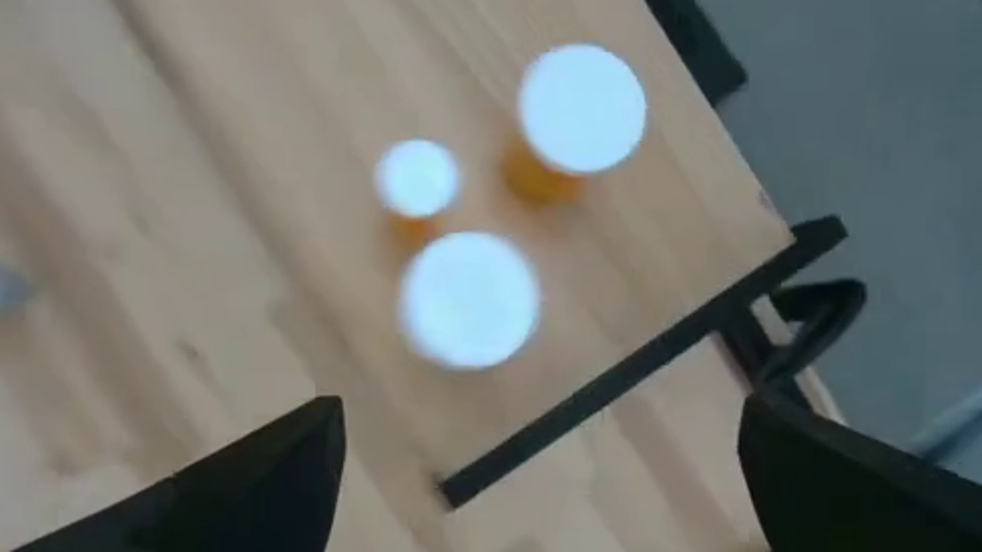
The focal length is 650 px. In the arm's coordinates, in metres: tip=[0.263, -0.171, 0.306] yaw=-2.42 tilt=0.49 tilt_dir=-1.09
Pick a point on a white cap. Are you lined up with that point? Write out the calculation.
White cap: at (581, 105)
Spot straight below the gripper: (458, 403)
Offset right in the picture ≈ 0.037 m
Offset up in the picture ≈ 0.106 m
Picture right, in the arm's axes = (cos(yaw), sin(yaw)) = (cos(-2.42), sin(-2.42)) = (-0.751, -0.661)
Picture up, in the arm's axes = (-sin(yaw), cos(yaw)) = (0.661, -0.751)
Move = offset right × picture right + offset up × picture up = 0.037 × (-0.751, -0.661) + 0.106 × (0.661, -0.751) = (0.042, -0.104) m
Target = tip + move = (0.263, -0.171) + (0.042, -0.104) = (0.305, -0.275) m
Distance to move = √(0.042² + (-0.104)²) = 0.112 m
Lined up (within 0.02 m)? 0.112 ≥ 0.02, so no
